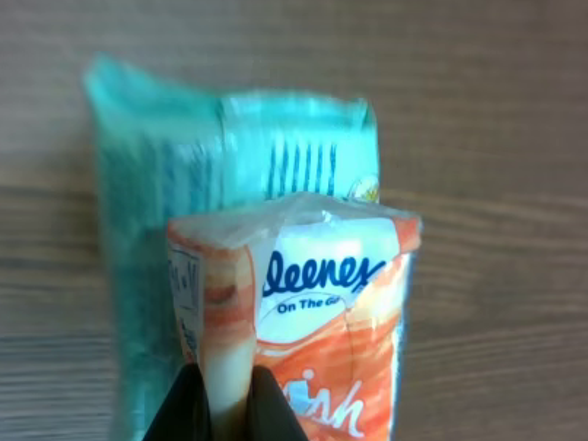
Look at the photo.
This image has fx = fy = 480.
From the camera's point of view, which is nearer: the surface at (234,419) or the surface at (448,82)? Format: JSON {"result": "surface at (234,419)"}
How far apart are the surface at (448,82) and the surface at (234,419) in real space, point to point (m)? Format: JSON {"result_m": 0.239}
Tell me the distance from the viewpoint to the surface at (347,243). In m, please. Format: JSON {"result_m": 0.092}
Give me the range from the camera to the surface at (326,56). In m, please. Format: JSON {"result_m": 0.239}
The surface at (444,136) vs the surface at (164,215): is the first one farther from the camera? Format: JSON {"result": true}
is the surface at (82,83) closer than 0.38 metres to the camera
Format: JSON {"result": true}
